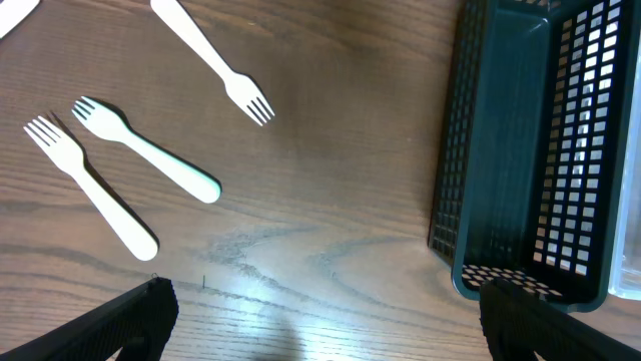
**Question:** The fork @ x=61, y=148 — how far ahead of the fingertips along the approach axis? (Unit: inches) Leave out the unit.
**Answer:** 8

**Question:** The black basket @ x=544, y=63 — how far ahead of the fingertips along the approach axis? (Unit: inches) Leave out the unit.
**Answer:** 11

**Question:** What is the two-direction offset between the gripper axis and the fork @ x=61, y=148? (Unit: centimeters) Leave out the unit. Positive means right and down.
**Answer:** (-24, 3)

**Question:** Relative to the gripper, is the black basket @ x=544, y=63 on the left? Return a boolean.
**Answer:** false

